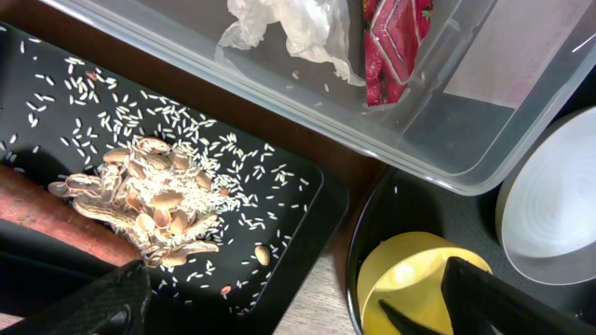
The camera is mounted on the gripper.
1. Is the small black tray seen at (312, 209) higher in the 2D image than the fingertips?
Yes
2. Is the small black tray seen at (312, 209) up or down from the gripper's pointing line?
Down
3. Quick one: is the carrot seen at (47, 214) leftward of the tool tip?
Yes
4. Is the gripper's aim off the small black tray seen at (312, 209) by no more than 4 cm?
No
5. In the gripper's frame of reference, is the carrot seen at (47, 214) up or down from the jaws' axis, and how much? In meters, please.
0.049 m down
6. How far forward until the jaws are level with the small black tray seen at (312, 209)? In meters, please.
Roughly 0.145 m
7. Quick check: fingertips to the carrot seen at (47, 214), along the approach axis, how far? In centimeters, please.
Roughly 10.2 cm
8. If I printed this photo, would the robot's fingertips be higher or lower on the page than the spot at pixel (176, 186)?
Lower
